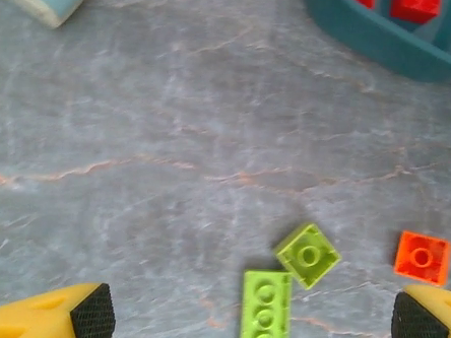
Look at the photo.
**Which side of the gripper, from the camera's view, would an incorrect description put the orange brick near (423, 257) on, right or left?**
left

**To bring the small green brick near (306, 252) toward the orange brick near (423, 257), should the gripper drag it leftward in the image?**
no

